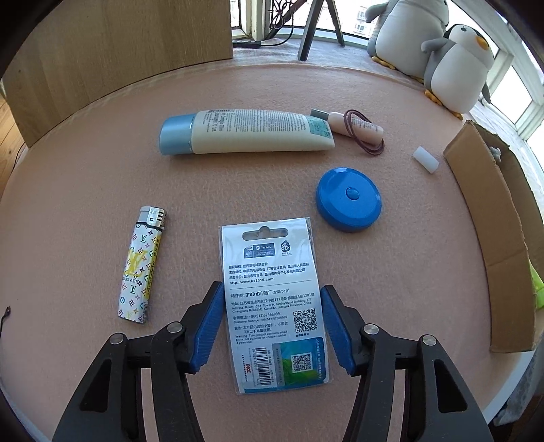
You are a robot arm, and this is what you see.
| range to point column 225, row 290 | 0.12 metres. |
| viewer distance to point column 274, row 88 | 0.21 metres. |
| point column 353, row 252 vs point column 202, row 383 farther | Point column 353, row 252. |
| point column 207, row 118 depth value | 0.14 metres. |
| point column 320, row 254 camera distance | 0.14 metres. |
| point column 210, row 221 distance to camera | 0.14 metres. |
